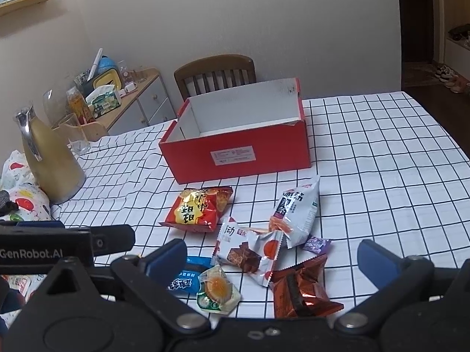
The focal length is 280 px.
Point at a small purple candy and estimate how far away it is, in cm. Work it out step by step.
Position in the image: (317, 244)
Opposite edges: (303, 243), (329, 248)
Apparent size = √((329 - 303)² + (248 - 243)²) = 26 px
Real size ≈ 3.8 cm
Distance from the camera = focal length · real size / apparent size = 280 · 3.8 / 26 = 40.9 cm
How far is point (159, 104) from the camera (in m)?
1.282
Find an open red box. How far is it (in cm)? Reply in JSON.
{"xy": [239, 151], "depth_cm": 49.4}
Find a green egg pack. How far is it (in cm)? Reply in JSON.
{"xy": [217, 289], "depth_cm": 32.5}
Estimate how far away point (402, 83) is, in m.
2.355
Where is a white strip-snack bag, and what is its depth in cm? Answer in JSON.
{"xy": [300, 208], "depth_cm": 41.0}
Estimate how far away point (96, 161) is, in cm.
73.1
